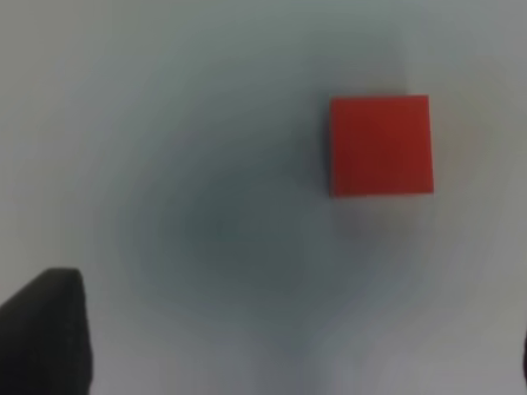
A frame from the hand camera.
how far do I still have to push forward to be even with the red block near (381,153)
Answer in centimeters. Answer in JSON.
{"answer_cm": 15.9}

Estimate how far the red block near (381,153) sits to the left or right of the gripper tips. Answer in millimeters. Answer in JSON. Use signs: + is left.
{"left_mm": -32}

